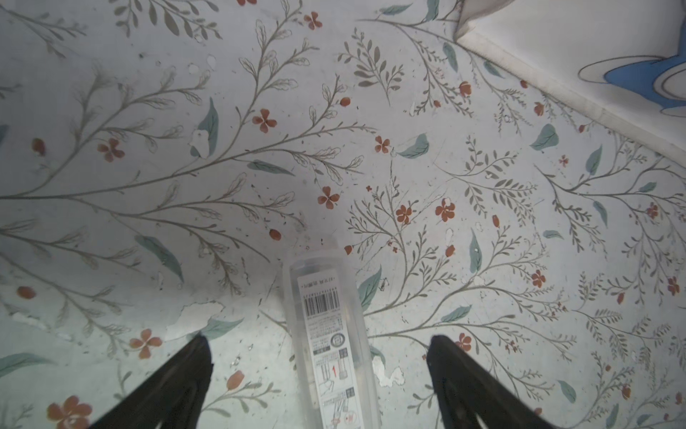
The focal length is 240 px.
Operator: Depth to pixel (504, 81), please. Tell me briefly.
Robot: Seen from the camera, pixel (504, 81) lies at a depth of 20.3 centimetres.
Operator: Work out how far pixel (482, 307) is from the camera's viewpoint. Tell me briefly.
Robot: In camera coordinates, pixel (482, 307) has a depth of 18.9 centimetres.
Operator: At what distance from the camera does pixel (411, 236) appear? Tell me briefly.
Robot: Pixel (411, 236) has a depth from the camera of 17.8 centimetres.
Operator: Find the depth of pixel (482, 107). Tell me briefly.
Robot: From where the picture was taken, pixel (482, 107) is about 19.7 centimetres away.
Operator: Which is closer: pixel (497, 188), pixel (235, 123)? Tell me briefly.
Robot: Of pixel (497, 188) and pixel (235, 123), the one in front from the camera's view is pixel (235, 123).
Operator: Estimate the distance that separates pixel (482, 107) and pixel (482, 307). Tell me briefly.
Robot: The actual distance between pixel (482, 107) and pixel (482, 307) is close to 15.1 centimetres.
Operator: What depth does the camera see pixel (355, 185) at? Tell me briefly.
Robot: Along the camera's viewing axis, pixel (355, 185) is 16.9 centimetres out.
